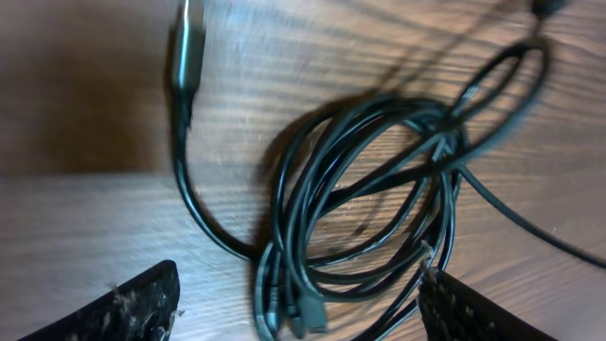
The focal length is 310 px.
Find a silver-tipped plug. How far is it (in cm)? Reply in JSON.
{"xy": [187, 47], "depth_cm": 11.1}
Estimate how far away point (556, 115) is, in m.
0.206
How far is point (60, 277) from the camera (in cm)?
12.0
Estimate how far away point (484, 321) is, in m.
0.064
